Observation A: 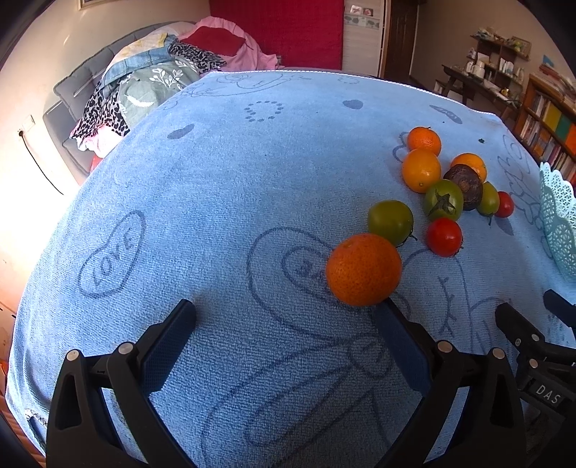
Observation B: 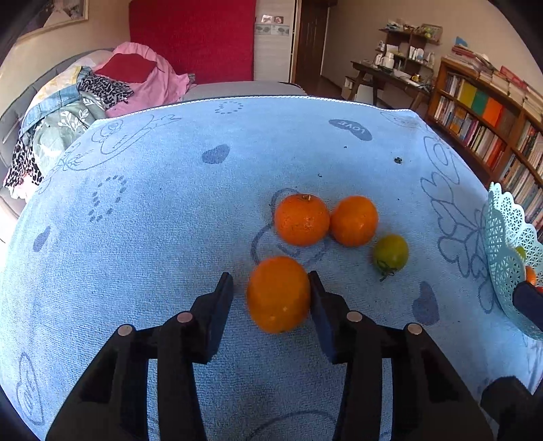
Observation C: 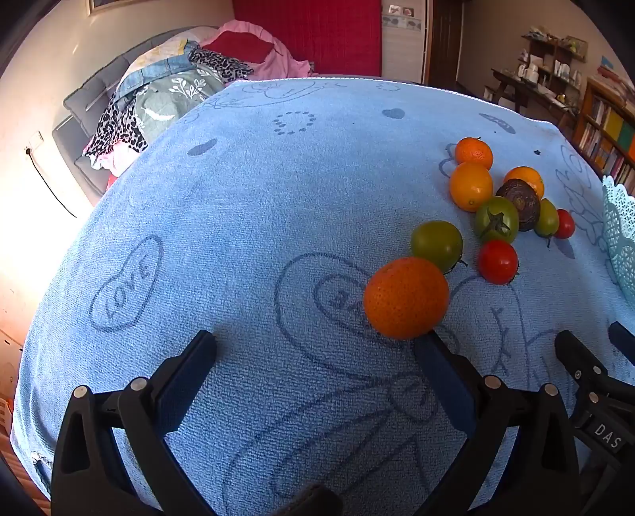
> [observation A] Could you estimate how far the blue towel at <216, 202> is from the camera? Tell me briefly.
0.155 m, roughly.
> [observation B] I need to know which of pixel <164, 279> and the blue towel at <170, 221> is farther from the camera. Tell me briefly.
That would be the blue towel at <170, 221>.
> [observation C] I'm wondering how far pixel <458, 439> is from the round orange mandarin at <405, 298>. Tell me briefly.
0.078 m or so.
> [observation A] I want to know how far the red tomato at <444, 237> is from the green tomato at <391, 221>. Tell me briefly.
About 0.041 m.
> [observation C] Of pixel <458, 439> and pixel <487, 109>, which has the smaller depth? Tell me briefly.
Looks like pixel <458, 439>.
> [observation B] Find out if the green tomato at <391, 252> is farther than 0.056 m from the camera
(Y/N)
Y
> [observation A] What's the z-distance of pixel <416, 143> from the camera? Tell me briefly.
That's 0.181 m.
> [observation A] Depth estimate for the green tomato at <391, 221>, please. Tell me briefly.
About 0.120 m.
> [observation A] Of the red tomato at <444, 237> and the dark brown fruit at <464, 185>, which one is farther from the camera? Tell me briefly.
It would be the dark brown fruit.
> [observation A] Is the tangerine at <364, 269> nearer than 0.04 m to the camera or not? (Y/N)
N
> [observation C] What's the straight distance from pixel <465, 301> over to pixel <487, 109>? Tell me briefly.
Close to 0.455 m.
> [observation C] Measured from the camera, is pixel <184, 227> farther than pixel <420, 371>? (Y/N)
Y
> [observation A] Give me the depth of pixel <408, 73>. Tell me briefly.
I'd say 3.391 m.
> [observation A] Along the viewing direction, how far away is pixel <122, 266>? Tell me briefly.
It's about 0.124 m away.
